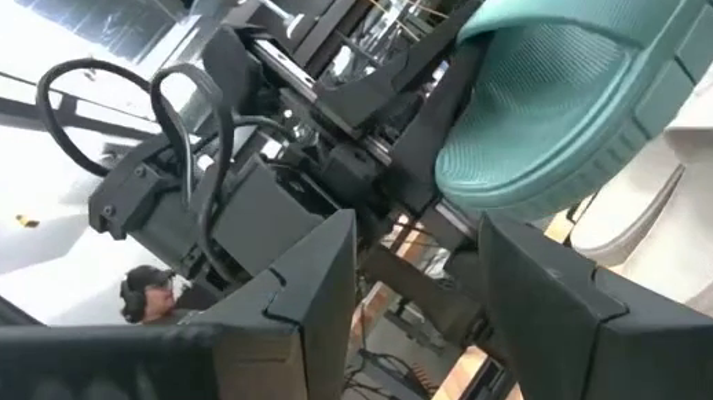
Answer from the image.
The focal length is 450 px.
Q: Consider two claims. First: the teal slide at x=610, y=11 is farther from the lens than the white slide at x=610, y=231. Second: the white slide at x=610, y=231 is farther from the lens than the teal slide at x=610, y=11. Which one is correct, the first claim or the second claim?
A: the second claim
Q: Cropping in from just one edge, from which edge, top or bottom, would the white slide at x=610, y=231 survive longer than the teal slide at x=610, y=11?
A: top
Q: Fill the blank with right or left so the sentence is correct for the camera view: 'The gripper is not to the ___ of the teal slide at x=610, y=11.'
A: right
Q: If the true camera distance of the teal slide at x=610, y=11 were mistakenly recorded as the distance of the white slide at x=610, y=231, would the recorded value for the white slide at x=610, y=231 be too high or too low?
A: too low
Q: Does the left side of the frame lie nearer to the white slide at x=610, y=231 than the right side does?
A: no
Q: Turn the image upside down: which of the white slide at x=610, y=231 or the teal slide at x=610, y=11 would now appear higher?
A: the white slide
